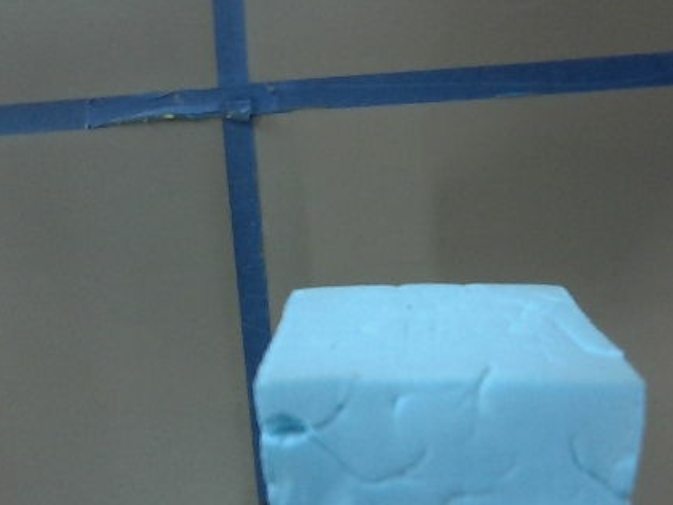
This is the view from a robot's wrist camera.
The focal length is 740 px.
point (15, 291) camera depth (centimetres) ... 26
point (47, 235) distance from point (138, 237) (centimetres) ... 3
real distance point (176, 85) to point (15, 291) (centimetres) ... 9
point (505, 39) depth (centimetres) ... 22
